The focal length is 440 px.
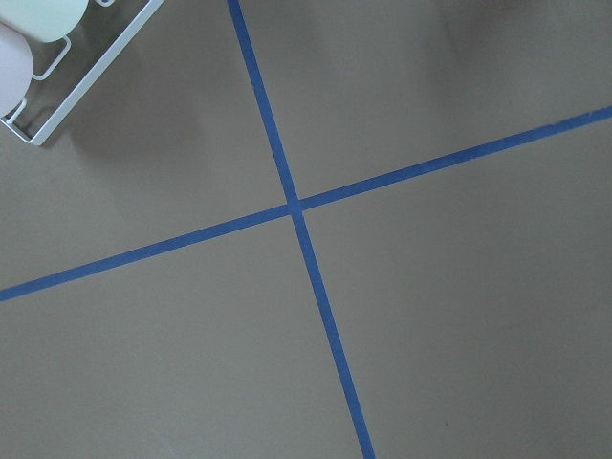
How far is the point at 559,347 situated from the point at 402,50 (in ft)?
0.949

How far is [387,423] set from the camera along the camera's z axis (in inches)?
15.20

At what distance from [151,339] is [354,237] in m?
0.201

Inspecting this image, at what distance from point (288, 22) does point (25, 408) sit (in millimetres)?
417

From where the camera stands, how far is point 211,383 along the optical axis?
0.392 meters

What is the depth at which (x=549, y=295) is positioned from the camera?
1.247 feet

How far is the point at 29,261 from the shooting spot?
399 millimetres

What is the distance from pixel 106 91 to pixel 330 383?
1.067 feet

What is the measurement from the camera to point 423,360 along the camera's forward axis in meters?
0.385

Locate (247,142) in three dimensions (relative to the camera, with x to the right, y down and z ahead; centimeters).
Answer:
(-5.2, -7.9, 39.0)

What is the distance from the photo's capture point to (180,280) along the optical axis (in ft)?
1.289

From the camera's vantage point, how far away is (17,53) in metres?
0.292

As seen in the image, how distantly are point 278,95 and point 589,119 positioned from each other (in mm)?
267

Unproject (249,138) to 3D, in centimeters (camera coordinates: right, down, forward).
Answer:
(-5.0, -8.2, 39.0)

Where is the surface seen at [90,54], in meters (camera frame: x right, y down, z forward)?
(-0.191, -0.158, 0.393)

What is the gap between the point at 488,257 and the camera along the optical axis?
382 millimetres

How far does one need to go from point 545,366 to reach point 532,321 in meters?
0.040

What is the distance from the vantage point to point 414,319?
38.5 centimetres
